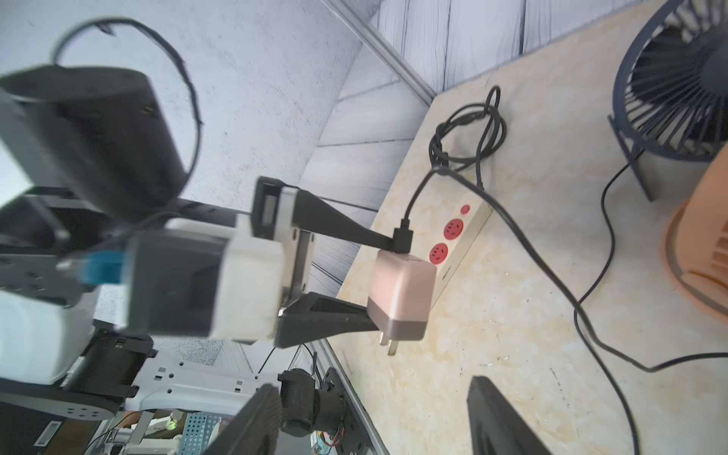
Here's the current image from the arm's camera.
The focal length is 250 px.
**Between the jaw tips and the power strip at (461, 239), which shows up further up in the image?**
the power strip at (461, 239)

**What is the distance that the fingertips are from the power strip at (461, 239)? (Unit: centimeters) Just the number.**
35

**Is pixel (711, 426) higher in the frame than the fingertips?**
no

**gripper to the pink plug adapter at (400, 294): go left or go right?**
right

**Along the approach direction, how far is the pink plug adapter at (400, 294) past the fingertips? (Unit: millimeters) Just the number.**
49

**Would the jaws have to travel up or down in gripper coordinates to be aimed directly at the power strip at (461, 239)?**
down

